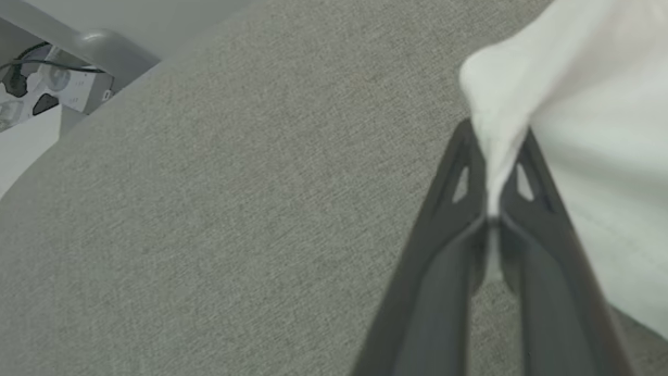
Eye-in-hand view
- Check whether the distance from the camera to the spot at (382, 51) exceeds 60 cm. Return a boolean.
= false
- Estimate the extra distance from the camera to the spot at (285, 370) compared with the spot at (638, 221). Report lengths in centimetres.
= 12.2
- delta depth the spot at (95, 15) vs the spot at (105, 246)? Report lengths in centimetres.
= 26.3
- Using depth, how far is the spot at (638, 221) from the spot at (285, 370)? Report lengths in centimetres.
= 16.2
- What's the distance from my viewpoint to the spot at (75, 222)? Report lengths in centimetres.
= 33.1
- Find the distance between the spot at (141, 179) and the camera. Report lengths in centimetres.
= 31.3
- Can you measure the spot at (382, 51) to the spot at (105, 246)? Report lengths in centimetres.
= 17.2
